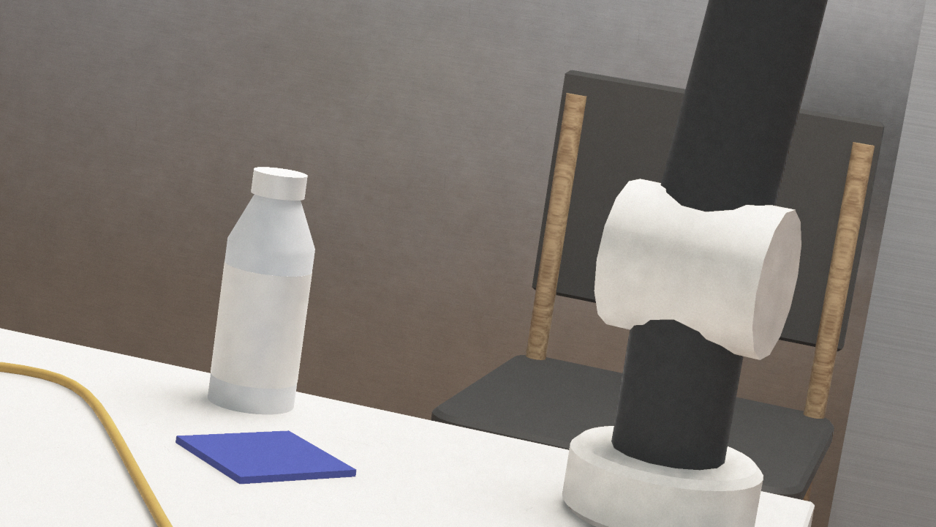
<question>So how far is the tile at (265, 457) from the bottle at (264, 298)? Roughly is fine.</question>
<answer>11 centimetres</answer>
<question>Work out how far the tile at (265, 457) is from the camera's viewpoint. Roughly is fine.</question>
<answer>97 centimetres</answer>
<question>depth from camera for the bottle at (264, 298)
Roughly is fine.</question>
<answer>105 centimetres</answer>
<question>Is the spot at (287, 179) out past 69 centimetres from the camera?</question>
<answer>yes</answer>
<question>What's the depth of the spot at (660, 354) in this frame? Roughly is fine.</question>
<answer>94 centimetres</answer>
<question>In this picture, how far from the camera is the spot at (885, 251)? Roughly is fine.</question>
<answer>249 centimetres</answer>
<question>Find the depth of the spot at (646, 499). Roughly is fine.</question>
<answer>93 centimetres</answer>
